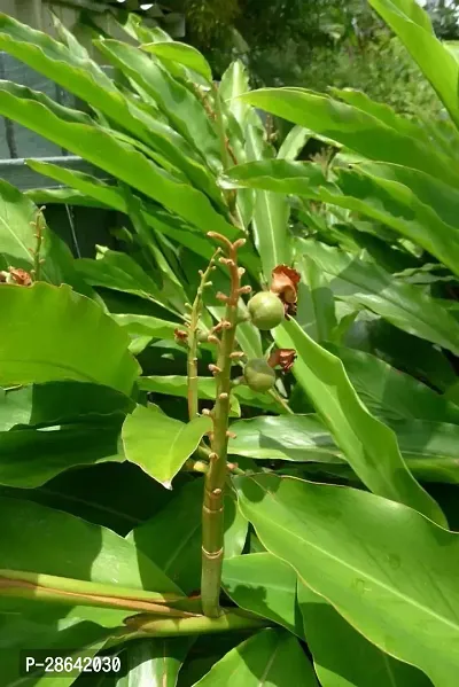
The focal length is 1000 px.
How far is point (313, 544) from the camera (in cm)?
55.2
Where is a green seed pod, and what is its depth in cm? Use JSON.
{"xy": [265, 310], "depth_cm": 51.3}
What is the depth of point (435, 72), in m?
0.738
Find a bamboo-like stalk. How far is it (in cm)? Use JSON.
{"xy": [218, 438], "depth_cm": 51.1}
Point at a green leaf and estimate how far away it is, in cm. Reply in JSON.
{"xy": [355, 423], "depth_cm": 58.1}
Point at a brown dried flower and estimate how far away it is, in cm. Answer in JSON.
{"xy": [286, 287], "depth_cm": 55.7}
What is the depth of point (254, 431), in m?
0.666
